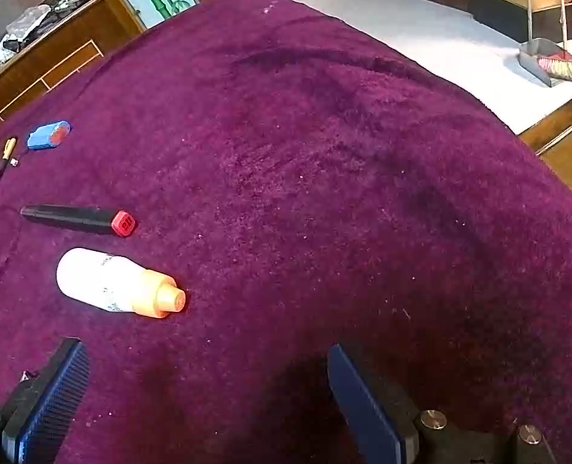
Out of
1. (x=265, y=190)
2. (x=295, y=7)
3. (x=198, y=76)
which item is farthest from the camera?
(x=295, y=7)

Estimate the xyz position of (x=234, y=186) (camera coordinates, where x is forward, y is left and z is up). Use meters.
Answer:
(0.201, 0.028, 0.025)

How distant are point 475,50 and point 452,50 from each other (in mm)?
124

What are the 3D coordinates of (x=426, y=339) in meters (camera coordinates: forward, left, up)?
(0.118, -0.049, -0.036)

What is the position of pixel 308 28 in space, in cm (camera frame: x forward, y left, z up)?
(29.6, -2.8, 18.0)

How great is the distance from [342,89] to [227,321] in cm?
15.5

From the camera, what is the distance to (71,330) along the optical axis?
171mm

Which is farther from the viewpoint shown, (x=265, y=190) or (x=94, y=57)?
(x=94, y=57)

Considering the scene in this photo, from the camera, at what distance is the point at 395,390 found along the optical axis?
8.7 centimetres

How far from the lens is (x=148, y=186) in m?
0.23

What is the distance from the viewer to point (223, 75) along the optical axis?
0.30m

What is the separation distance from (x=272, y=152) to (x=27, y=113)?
0.55 meters

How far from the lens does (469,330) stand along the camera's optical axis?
0.371ft

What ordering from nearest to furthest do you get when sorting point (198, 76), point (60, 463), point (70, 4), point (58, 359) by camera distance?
point (58, 359) → point (60, 463) → point (198, 76) → point (70, 4)

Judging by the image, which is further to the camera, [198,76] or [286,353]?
[198,76]

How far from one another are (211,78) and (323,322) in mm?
255

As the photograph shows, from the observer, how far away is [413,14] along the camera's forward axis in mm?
1902

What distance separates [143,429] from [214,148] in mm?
173

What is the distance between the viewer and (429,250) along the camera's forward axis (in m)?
0.14

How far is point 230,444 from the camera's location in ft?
0.37

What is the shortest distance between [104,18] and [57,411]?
119.7 cm

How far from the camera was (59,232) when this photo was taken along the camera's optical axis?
0.24 meters

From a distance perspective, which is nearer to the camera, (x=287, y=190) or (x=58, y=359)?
(x=58, y=359)
